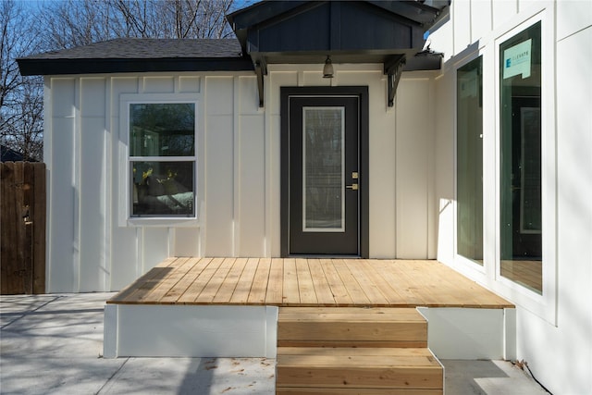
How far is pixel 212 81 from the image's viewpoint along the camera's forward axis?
4.41m

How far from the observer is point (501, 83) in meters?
3.05

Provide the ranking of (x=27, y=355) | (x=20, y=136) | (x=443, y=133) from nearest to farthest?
(x=27, y=355) < (x=443, y=133) < (x=20, y=136)

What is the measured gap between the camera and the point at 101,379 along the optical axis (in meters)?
2.56

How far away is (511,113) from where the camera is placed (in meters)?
2.92

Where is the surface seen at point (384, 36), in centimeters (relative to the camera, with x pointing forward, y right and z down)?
(346, 74, -135)

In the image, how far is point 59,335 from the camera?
3258 mm

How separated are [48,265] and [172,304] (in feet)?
7.63

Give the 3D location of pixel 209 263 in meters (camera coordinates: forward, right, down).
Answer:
(4.17, -0.88, 0.67)

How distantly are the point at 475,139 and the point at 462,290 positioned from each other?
4.16 ft

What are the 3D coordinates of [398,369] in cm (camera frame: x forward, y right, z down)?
(223, 55, 93)

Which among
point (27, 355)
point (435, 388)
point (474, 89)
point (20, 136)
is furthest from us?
point (20, 136)

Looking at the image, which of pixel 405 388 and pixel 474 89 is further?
pixel 474 89

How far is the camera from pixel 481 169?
11.0 feet

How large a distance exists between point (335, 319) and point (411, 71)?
2.89 meters

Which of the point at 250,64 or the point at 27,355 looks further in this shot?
the point at 250,64

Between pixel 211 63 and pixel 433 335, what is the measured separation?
10.7 ft

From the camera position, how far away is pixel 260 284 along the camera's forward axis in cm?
335

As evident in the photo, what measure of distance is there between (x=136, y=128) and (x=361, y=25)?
2568mm

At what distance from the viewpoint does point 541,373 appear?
2.54 metres

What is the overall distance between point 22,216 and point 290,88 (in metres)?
3.15

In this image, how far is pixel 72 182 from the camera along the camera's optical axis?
4391 mm

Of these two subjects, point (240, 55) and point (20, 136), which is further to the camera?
point (20, 136)
